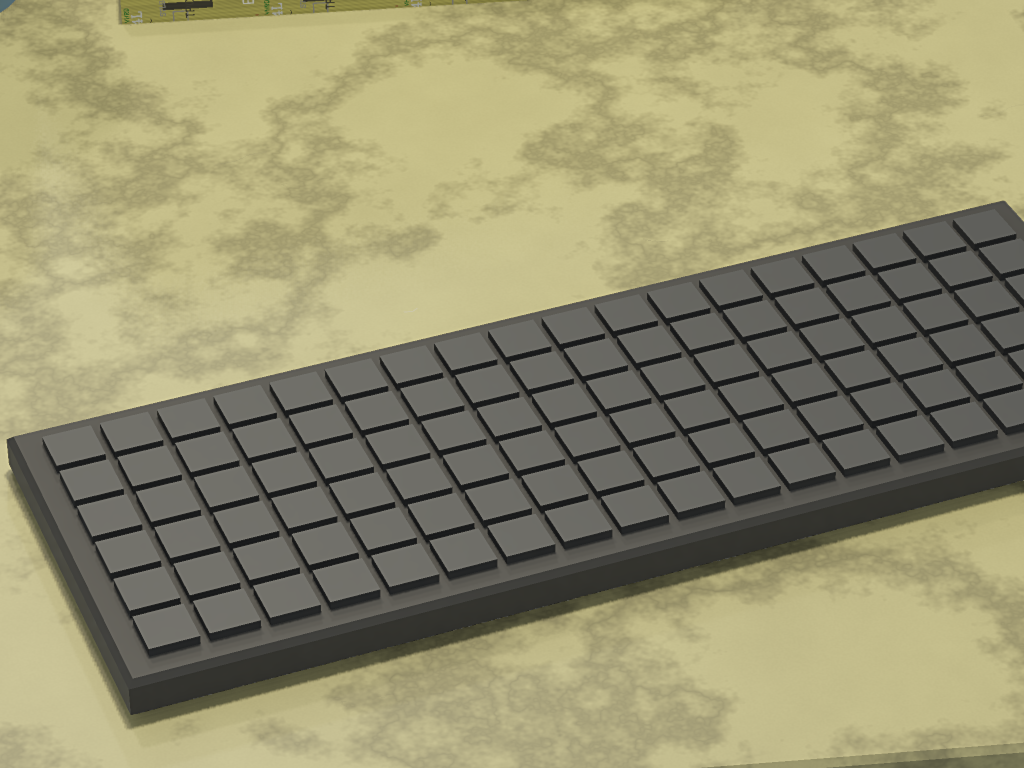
distance from the spot at (277, 303) to the keyboard seen at (536, 456) = 14cm
the keyboard seen at (536, 456) distance from lens = 121cm
sensor-to-spot at (44, 683) distance = 115cm
the spot at (103, 318) depth = 130cm
camera range to the spot at (664, 447) = 122cm
sensor-to-spot at (277, 303) distance = 131cm
estimated 3D distance, the spot at (126, 89) to the spot at (664, 447) = 30cm
